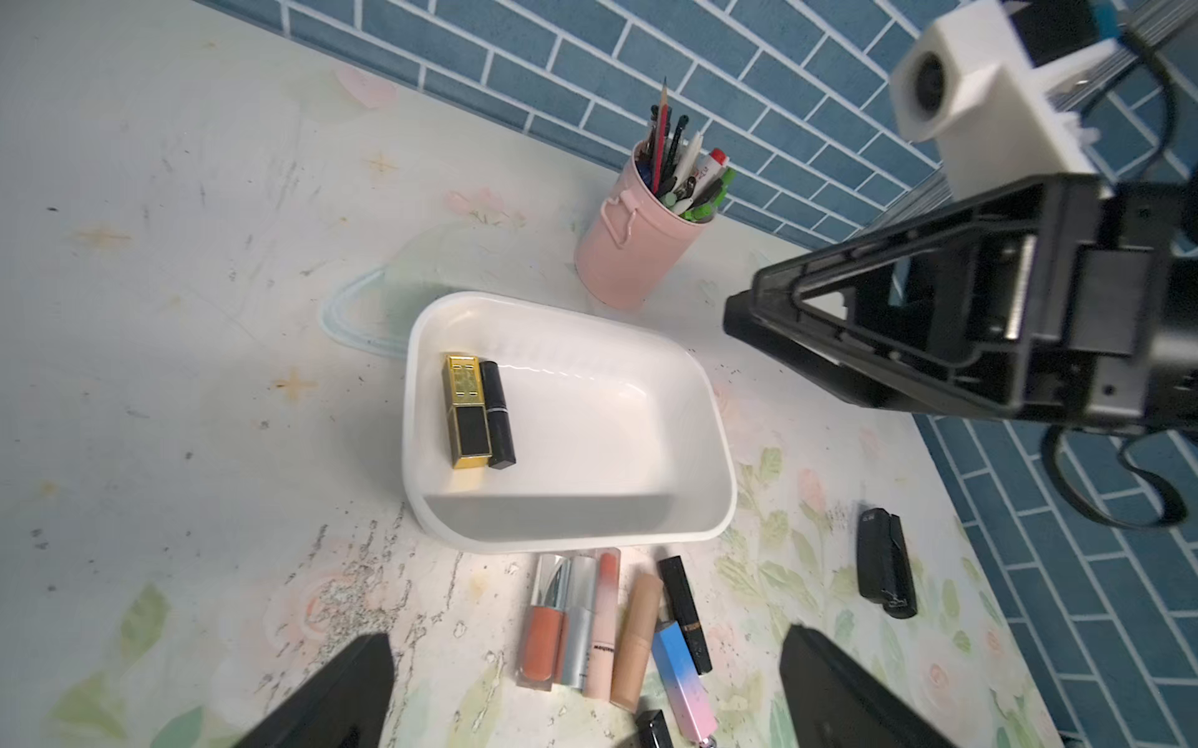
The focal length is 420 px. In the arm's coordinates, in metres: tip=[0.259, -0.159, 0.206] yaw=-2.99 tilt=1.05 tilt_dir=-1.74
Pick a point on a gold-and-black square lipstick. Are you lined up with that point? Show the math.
Gold-and-black square lipstick: at (463, 378)
Going straight down, the gripper lands at: (422, 644)
Gap right in the picture ≈ -0.003 m
Gap up in the picture ≈ 0.158 m
Picture right, in the arm's axes = (cos(yaw), sin(yaw)) = (cos(-2.99), sin(-2.99)) = (-0.989, -0.151)
Picture up, in the arm's axes = (-sin(yaw), cos(yaw)) = (0.151, -0.989)
Move = gap right * picture right + gap up * picture up = -0.003 * (-0.989, -0.151) + 0.158 * (0.151, -0.989) = (0.027, -0.156) m
Target = tip + move = (0.259, -0.159) + (0.027, -0.156) = (0.286, -0.315) m
Distance to move = sqrt(0.027^2 + (-0.156)^2) = 0.158 m
Lined up (within 0.02 m)? 0.158 >= 0.02, so no
